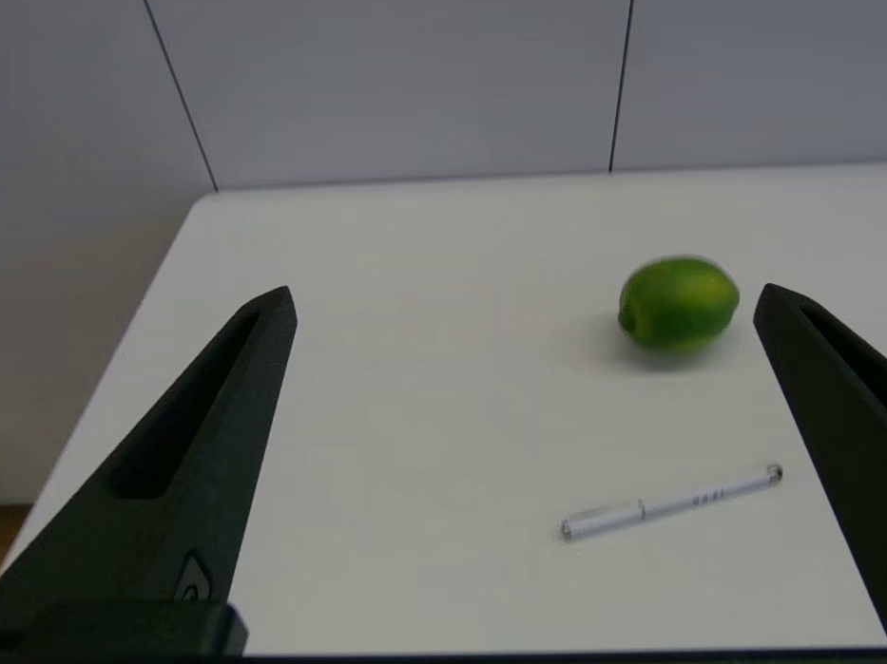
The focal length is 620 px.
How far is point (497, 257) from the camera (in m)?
0.531
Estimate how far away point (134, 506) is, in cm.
7.1
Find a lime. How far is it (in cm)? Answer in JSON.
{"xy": [679, 304], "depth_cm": 40.3}
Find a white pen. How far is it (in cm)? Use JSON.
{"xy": [598, 520], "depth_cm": 35.2}
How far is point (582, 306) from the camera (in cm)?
48.4
